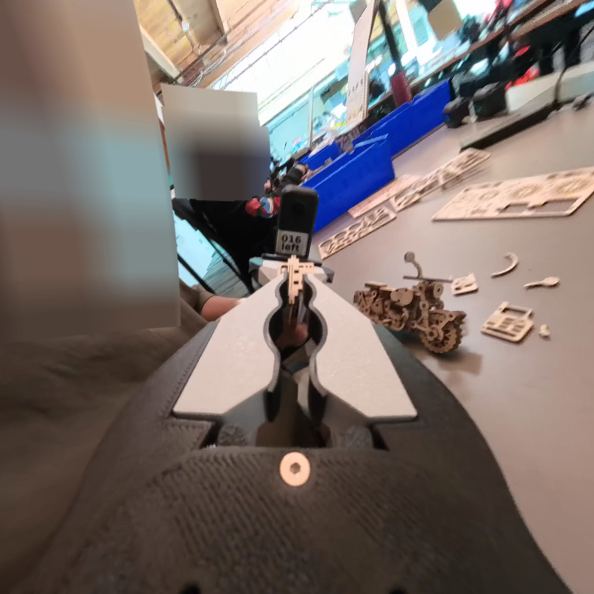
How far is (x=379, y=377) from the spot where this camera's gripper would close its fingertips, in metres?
0.09

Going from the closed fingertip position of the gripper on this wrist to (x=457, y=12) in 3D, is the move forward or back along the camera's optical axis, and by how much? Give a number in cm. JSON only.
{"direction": "forward", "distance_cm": 178.7}

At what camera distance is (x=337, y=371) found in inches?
2.96

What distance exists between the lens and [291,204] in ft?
0.95

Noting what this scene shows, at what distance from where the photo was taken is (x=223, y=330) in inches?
3.57

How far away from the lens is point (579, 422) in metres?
0.14

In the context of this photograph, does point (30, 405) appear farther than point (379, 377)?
Yes

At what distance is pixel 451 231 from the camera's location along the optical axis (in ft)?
1.15

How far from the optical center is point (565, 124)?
0.40m

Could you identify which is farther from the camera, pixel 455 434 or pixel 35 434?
pixel 35 434

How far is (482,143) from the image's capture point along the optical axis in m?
0.49

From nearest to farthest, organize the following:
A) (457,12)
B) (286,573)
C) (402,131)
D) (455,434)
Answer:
(286,573) → (455,434) → (402,131) → (457,12)

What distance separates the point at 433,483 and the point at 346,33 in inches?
267.75

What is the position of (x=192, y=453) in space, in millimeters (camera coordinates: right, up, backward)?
(-23, -34, -54)

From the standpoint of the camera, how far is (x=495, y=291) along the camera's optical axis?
0.24 meters

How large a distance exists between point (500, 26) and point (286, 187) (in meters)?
2.66

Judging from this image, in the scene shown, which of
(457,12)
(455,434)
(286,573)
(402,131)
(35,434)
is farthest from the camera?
(457,12)

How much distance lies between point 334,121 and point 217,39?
9.403ft

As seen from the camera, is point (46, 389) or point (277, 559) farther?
point (46, 389)

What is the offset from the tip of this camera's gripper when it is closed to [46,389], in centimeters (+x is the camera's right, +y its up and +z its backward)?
(-16.4, -7.5, -1.0)

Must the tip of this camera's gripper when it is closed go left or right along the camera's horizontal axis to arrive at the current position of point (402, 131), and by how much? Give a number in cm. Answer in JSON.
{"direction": "right", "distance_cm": 35.5}

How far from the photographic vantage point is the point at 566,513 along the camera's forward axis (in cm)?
12.3

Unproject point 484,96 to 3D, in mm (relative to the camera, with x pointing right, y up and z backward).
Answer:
(449, 480, -599)

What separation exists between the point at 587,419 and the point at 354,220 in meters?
0.52

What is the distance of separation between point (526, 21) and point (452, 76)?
59.9cm

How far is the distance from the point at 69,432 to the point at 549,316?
1.149 ft

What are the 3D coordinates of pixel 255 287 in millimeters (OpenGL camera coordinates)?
(-211, 49, -1263)
